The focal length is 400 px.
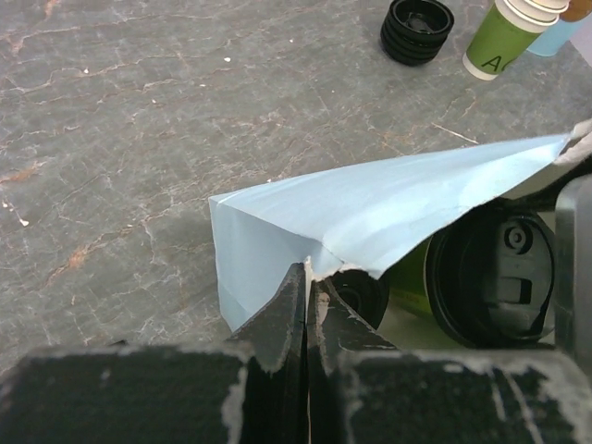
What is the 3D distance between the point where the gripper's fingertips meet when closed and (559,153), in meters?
0.091

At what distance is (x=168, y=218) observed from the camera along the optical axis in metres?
0.385

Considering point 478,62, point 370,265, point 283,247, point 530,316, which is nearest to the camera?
point 370,265

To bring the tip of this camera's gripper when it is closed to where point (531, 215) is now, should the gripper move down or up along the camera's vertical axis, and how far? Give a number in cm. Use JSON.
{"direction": "up", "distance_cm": 2.3}

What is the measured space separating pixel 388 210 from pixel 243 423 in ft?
0.322

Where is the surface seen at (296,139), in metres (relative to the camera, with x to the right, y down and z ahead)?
(0.001, -0.095, 0.461)

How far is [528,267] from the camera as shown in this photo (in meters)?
0.214

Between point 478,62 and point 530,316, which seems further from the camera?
point 478,62

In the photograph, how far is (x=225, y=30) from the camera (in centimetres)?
51.8

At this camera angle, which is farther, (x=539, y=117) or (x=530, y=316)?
(x=539, y=117)

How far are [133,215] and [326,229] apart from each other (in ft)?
0.970

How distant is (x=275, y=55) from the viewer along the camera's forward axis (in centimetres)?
51.7

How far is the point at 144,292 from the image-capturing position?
1.146 feet

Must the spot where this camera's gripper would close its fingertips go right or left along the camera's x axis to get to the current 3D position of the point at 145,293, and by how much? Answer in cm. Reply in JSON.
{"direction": "left", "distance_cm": 13.3}

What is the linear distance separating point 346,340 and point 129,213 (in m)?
0.344

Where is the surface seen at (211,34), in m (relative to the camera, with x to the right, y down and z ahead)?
(-0.107, -0.237, 0.509)

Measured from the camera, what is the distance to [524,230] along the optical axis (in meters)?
0.213

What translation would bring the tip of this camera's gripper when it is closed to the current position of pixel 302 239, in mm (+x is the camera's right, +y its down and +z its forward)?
(-2, -13, -9)

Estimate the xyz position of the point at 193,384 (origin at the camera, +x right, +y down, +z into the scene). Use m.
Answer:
(-0.008, 0.013, 0.032)

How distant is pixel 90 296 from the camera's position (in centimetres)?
33.9

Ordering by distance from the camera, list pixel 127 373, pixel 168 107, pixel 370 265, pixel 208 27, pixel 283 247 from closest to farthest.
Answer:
pixel 127 373 < pixel 370 265 < pixel 283 247 < pixel 168 107 < pixel 208 27

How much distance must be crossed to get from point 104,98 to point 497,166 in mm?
425

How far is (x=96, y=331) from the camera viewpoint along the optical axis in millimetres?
328

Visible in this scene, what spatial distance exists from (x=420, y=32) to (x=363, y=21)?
0.109 m

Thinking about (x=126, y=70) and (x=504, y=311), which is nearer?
(x=504, y=311)

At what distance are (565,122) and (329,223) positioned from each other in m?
0.627

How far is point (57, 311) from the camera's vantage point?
0.328 meters
